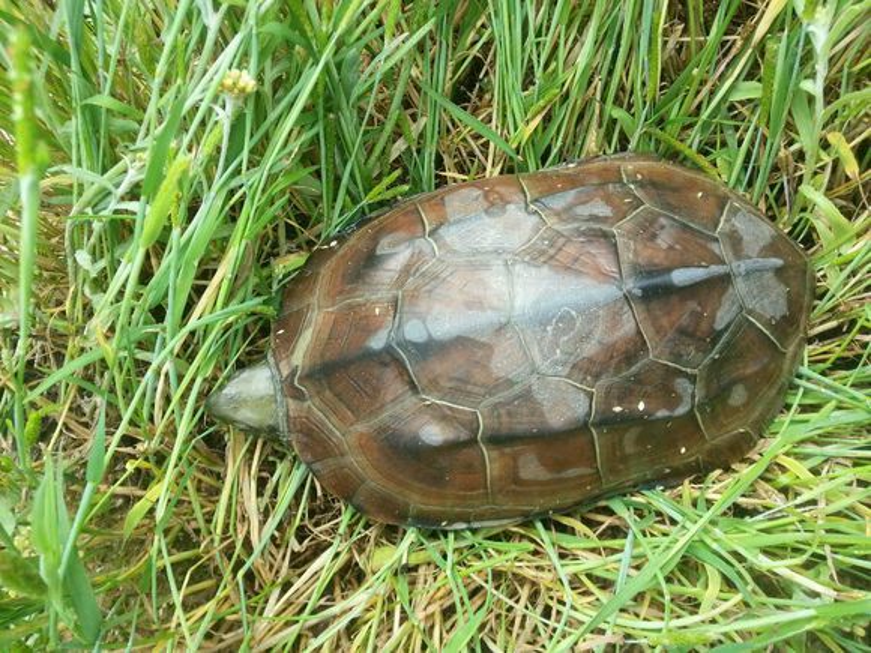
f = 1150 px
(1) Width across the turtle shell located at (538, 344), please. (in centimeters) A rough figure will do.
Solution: 11cm
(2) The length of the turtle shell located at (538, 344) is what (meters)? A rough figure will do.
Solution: 0.17m
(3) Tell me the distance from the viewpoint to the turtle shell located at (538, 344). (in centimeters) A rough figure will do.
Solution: 36cm
